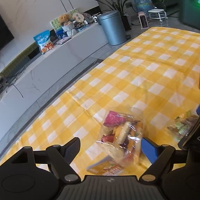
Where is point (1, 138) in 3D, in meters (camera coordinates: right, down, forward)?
(-1.147, 0.414, 1.161)

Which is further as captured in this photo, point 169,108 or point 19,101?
point 19,101

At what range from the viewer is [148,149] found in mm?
107

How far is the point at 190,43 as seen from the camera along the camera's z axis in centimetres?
32.8

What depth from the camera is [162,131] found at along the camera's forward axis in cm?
19.9

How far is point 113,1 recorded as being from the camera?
147.4 centimetres

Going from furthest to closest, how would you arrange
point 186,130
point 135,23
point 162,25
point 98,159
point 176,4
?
point 176,4
point 135,23
point 162,25
point 98,159
point 186,130

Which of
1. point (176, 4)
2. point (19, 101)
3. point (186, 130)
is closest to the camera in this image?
point (186, 130)

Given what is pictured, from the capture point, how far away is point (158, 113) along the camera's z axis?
0.734 ft

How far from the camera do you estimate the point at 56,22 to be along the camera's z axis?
1.303 meters

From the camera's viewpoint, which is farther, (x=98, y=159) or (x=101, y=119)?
(x=101, y=119)

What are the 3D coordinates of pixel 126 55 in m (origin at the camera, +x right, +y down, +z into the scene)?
(0.082, -0.143, 0.400)

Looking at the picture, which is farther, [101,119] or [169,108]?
[101,119]

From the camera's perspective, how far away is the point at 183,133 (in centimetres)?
16.8

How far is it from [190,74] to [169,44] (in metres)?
0.167

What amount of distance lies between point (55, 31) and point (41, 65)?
478 millimetres

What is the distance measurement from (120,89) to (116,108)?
0.059 meters

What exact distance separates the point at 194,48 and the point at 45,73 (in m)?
1.300

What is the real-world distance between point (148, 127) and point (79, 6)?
1751mm

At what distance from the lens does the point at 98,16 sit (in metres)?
1.298

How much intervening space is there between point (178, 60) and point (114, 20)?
122.1cm

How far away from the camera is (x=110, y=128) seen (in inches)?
7.29

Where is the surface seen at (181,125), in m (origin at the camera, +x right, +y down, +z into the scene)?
(0.131, 0.040, 0.180)
